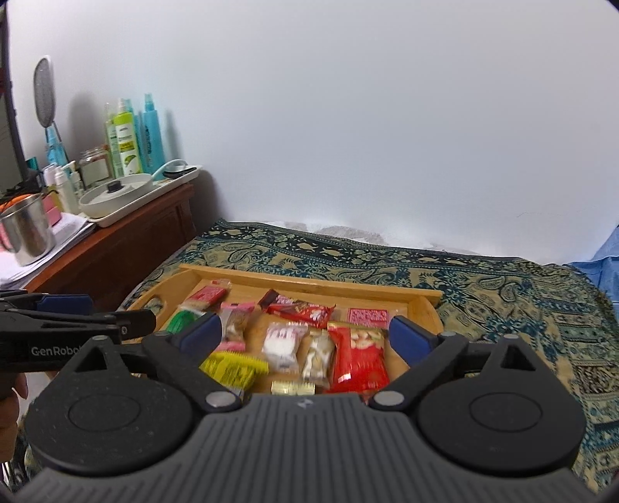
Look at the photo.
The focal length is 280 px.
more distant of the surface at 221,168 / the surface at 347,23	surface at 221,168
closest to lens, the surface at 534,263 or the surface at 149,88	surface at 534,263
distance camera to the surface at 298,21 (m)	0.41
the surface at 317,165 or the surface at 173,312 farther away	surface at 317,165
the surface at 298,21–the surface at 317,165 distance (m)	0.29
